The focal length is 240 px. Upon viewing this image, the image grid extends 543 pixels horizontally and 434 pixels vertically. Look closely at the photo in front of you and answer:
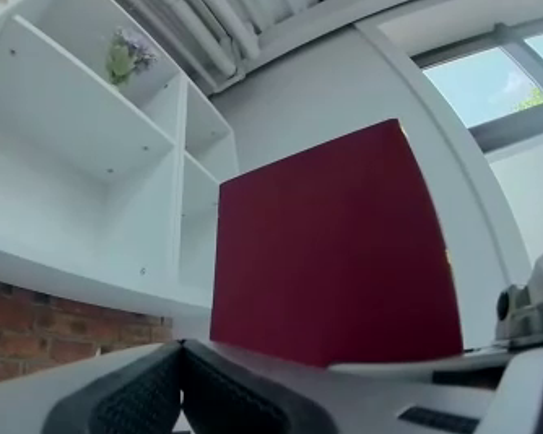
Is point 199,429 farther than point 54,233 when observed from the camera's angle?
No

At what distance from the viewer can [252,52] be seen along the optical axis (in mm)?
1177

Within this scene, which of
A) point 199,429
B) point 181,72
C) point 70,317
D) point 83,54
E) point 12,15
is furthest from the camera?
point 181,72

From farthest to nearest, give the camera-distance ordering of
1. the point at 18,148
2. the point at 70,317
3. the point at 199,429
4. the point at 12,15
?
1. the point at 70,317
2. the point at 18,148
3. the point at 12,15
4. the point at 199,429

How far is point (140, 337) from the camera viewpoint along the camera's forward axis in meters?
0.586

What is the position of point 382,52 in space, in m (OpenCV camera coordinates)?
(0.619, -0.807, 1.171)

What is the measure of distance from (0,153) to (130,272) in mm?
364

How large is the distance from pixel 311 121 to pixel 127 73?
88.8 cm

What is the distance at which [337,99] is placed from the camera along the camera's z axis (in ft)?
3.826

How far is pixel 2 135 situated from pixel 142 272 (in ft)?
1.351

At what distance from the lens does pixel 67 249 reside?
0.385m

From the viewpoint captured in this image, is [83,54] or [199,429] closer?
[199,429]

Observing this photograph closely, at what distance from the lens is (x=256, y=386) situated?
0.235 ft

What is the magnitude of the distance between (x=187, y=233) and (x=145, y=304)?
13.67 inches

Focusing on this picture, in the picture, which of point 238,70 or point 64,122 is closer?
point 64,122

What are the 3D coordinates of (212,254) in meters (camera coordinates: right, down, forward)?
(-0.162, 0.106, 0.675)

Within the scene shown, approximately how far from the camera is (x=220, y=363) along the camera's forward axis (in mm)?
87

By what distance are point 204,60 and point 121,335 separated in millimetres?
1375

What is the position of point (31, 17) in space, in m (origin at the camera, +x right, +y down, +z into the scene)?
(-0.425, -0.421, 0.246)

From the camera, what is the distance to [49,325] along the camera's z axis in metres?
0.347

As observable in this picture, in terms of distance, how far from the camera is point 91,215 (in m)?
0.463

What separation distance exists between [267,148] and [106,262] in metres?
0.950

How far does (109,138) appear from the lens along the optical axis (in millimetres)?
408
